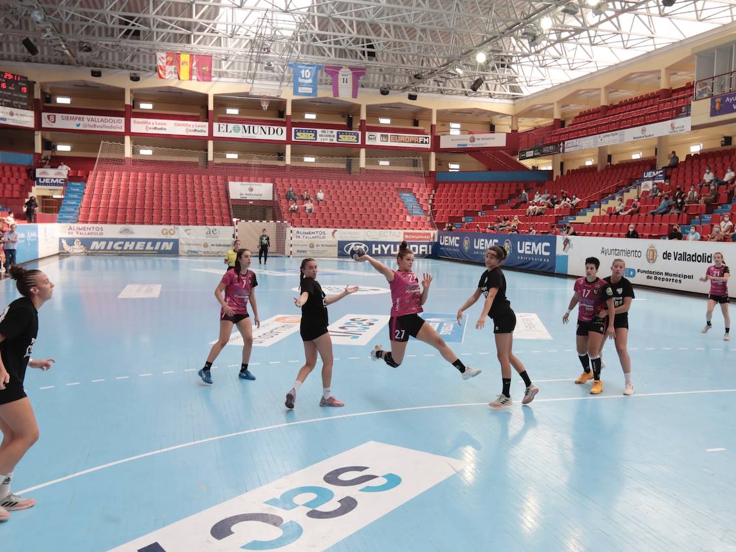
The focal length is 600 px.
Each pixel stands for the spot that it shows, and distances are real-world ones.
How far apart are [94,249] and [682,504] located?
3481 cm

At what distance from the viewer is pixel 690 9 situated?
2743 cm

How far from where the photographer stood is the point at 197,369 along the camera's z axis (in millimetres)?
8588

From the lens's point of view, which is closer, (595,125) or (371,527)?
(371,527)

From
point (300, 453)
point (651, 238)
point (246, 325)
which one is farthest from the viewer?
point (651, 238)

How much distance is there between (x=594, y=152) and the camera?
4145 centimetres

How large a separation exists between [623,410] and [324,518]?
426cm

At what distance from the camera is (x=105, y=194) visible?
3687cm

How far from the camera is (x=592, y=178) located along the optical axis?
36590mm

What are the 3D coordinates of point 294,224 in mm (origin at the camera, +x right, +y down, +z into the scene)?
(-4568, -3160, 37034)

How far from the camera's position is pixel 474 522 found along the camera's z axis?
4.23m

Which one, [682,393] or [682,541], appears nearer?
[682,541]

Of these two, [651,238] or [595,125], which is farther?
[595,125]

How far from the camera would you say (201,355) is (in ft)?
31.2

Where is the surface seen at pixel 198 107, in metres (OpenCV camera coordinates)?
(-12.52, -12.49, 44.28)

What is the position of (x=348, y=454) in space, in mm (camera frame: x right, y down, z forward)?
(-174, 1626, 5455)

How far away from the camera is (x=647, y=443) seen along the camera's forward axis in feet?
19.2

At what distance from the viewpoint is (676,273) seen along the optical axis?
1912 centimetres

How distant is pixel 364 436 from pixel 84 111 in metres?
40.9

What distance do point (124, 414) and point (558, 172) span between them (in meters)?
40.1

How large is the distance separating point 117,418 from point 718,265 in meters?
11.4

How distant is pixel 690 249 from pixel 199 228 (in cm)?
2598

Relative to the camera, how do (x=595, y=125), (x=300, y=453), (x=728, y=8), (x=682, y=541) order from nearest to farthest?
(x=682, y=541) < (x=300, y=453) < (x=728, y=8) < (x=595, y=125)
